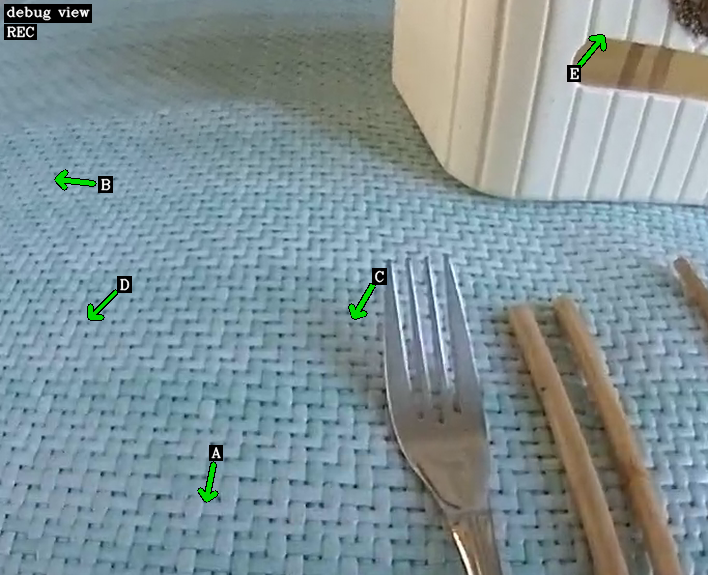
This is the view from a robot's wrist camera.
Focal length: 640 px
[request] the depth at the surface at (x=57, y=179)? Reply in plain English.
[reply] Roughly 236 mm.
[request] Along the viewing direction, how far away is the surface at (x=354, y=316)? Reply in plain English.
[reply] The depth is 181 mm.
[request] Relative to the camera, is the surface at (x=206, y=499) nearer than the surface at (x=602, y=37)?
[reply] yes
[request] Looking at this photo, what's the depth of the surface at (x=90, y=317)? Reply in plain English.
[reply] 178 mm or so.
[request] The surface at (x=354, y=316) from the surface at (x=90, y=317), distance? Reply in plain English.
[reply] 77 mm
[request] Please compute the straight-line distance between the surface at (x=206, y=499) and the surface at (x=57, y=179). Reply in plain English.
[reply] That's roughly 161 mm.
